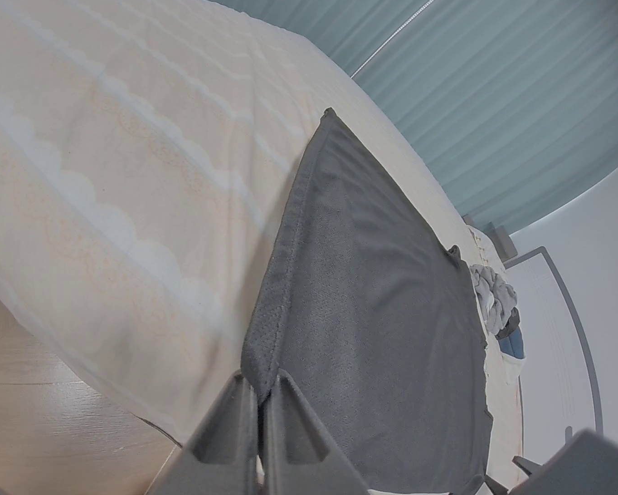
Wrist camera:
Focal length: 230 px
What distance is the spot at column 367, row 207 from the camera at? The range from the camera to the spot at column 367, row 207 is 29 cm.
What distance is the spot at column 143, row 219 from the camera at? The range from the camera to the spot at column 143, row 219 is 10 cm.
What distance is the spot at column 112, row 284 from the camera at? The range from the camera to the spot at column 112, row 284 is 8 cm.
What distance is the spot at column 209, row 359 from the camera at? The range from the camera to the spot at column 209, row 359 is 10 cm.
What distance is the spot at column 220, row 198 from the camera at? The range from the camera to the spot at column 220, row 198 is 14 cm.
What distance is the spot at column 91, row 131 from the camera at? The range from the camera to the spot at column 91, row 131 is 9 cm.
